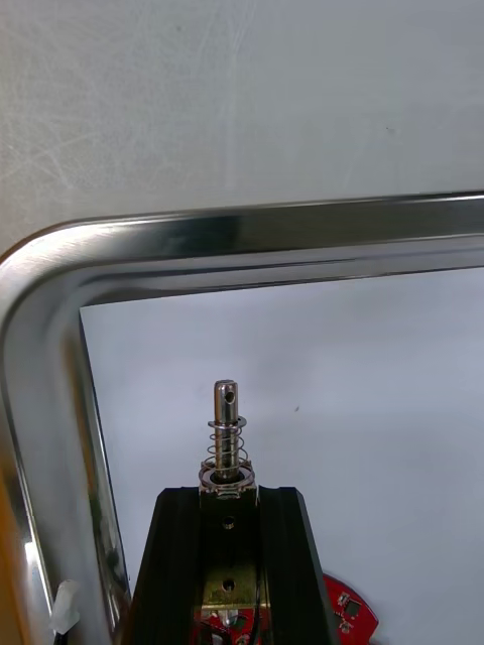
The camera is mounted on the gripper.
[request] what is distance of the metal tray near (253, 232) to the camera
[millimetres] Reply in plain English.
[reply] The distance between the lens and the metal tray near (253, 232) is 100 millimetres.
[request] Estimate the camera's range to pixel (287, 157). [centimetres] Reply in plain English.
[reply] The z-distance from the camera to pixel (287, 157) is 13 centimetres.
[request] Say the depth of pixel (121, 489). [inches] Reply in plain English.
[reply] From where the picture was taken, pixel (121, 489) is about 6 inches away.
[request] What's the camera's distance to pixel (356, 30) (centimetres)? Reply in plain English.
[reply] Pixel (356, 30) has a depth from the camera of 12 centimetres.
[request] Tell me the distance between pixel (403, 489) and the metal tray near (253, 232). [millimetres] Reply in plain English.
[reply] Between pixel (403, 489) and the metal tray near (253, 232), the distance is 120 millimetres.
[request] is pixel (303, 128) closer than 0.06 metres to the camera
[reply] Nope
